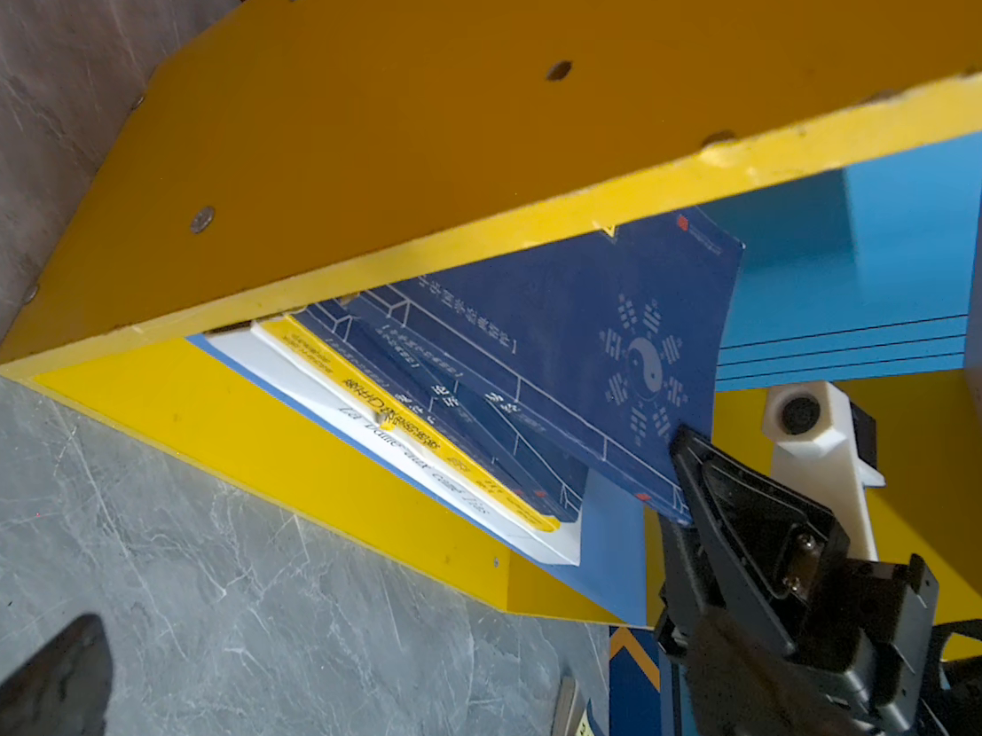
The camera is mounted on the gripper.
If the wrist camera were rolled a full turn about its viewing axis before the shot, which side of the white book @ (419, 465) would the top navy book @ (586, 336) appear on, left or right?
Answer:
right
Suppose the white book @ (419, 465) stays put and the top navy book @ (586, 336) is blown toward it. Would the top navy book @ (586, 336) drift to the right in the photo?
Answer:
no
